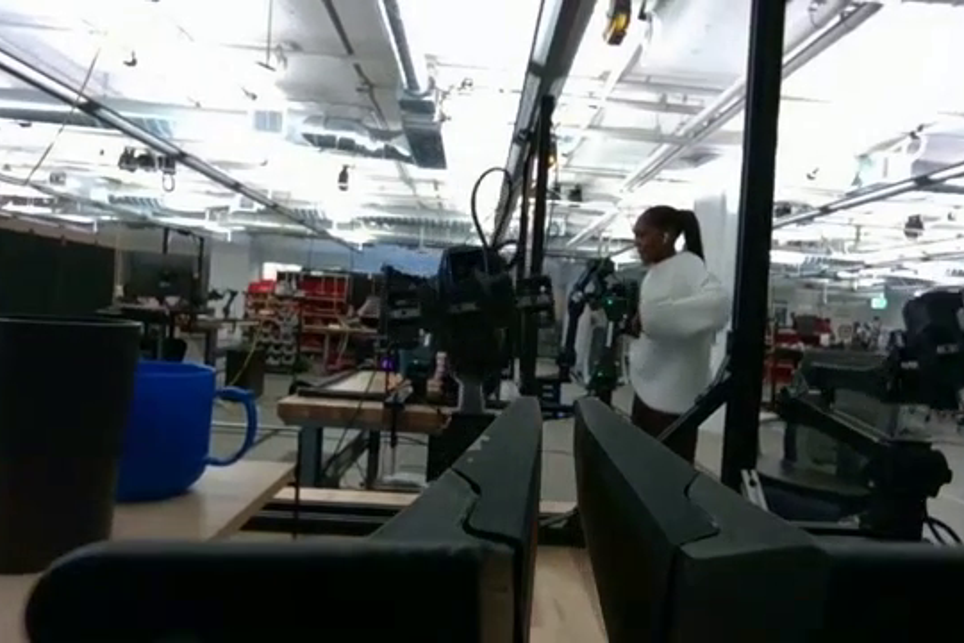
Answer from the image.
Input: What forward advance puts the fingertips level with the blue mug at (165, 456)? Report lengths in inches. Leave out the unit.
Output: 10.2
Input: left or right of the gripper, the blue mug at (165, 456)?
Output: left
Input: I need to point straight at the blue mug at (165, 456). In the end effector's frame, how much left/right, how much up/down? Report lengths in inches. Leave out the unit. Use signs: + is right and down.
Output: -10.3, 6.9
